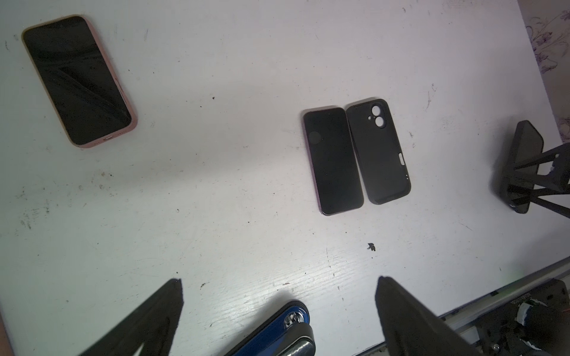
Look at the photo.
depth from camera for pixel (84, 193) 24.2 centimeters
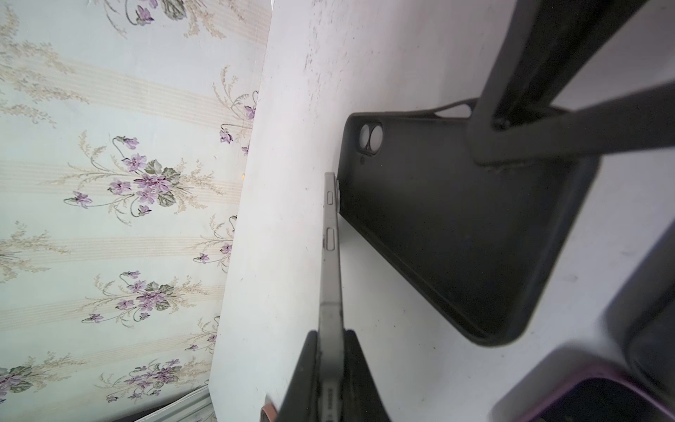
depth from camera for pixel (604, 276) 9.7 centimeters
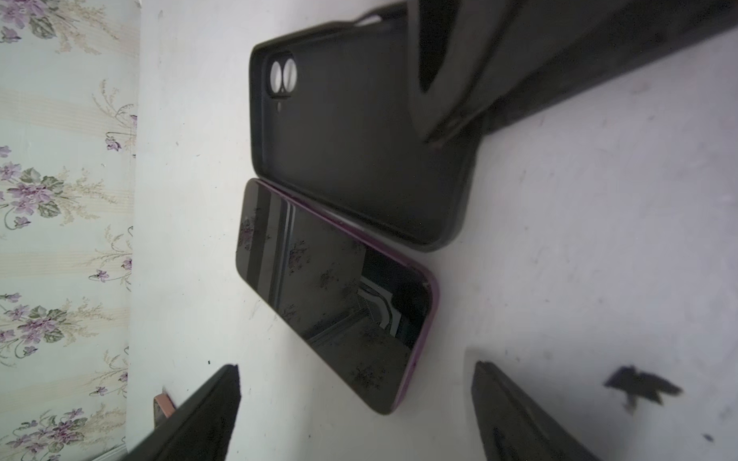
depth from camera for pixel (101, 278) 45.9 centimeters
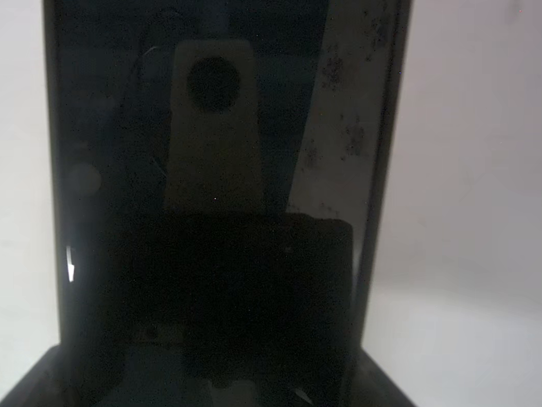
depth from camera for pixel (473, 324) 14.6 centimeters
